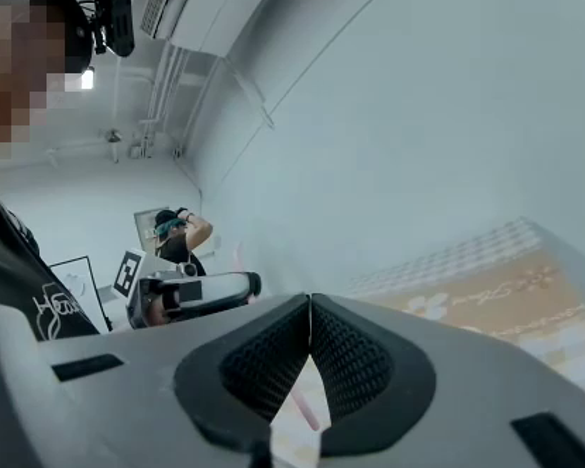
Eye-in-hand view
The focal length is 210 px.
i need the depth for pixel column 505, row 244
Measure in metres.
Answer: About 0.525 metres
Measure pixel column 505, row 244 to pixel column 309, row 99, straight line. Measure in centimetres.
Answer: About 123.6 centimetres
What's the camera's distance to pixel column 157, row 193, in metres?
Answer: About 2.236 metres
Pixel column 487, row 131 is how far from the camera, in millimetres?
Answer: About 599 millimetres
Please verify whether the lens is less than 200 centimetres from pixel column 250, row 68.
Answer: Yep
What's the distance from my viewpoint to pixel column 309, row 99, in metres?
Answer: About 1.133 metres
